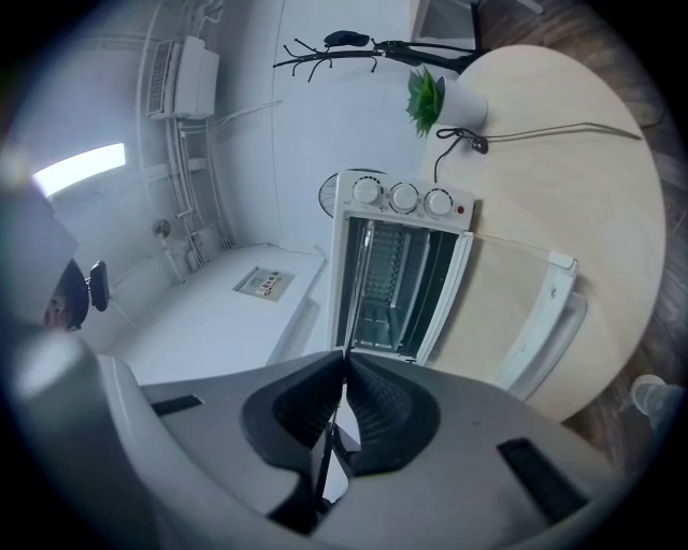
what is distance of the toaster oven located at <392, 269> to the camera 0.56 metres
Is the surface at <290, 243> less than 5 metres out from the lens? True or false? true
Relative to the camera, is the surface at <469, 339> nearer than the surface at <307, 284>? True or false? true
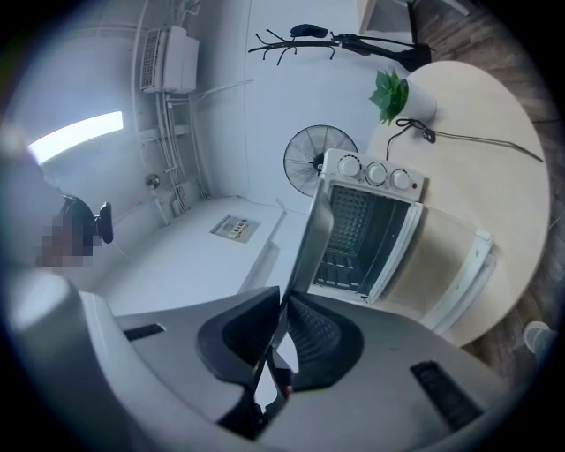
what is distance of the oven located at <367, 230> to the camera 0.48 metres
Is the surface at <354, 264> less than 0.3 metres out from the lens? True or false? false
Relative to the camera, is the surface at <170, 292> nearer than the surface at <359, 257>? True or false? false
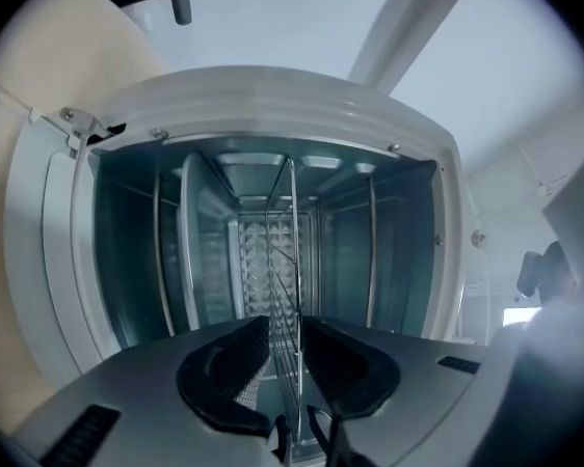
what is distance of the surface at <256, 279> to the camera 0.31 metres
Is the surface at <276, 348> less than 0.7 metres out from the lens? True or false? true
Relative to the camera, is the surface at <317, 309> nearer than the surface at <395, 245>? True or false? false
